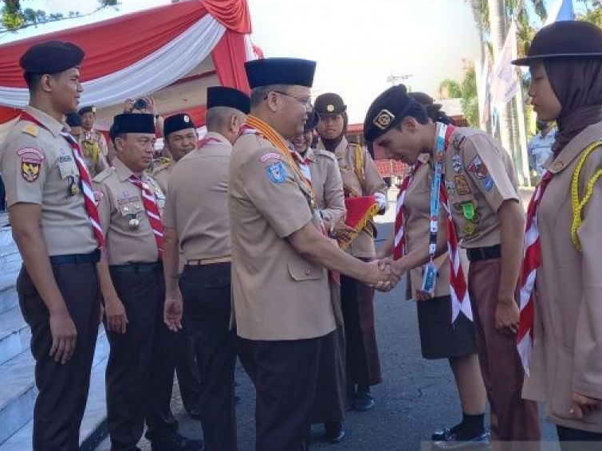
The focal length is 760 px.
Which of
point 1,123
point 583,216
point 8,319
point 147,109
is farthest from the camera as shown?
point 1,123

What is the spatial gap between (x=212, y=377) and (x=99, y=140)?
17.7 ft

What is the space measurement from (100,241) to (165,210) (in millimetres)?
920

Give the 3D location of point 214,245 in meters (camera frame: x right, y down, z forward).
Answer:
(-0.47, 0.10, 4.05)

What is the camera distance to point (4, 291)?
6.42m

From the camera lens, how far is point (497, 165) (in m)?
3.30

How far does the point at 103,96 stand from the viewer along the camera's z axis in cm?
848

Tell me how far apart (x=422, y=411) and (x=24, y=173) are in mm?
3020

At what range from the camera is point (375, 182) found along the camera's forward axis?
5.79 meters

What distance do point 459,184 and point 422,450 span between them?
1695 millimetres

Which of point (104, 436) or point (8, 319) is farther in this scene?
point (8, 319)

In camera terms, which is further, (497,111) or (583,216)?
(497,111)

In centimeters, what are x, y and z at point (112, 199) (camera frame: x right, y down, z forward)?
(-111, -15, 442)

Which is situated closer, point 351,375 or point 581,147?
point 581,147

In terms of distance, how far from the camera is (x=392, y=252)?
4.49 metres

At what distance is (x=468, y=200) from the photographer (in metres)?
3.37

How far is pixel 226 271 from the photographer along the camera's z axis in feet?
13.1

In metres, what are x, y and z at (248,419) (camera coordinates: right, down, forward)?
(-0.36, 1.31, 5.15)

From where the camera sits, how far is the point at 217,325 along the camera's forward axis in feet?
13.0

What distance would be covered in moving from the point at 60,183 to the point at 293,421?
140cm

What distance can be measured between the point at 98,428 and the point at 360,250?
208cm

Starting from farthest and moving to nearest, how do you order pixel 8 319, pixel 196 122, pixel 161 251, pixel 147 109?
pixel 196 122, pixel 147 109, pixel 8 319, pixel 161 251

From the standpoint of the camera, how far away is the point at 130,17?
847 centimetres
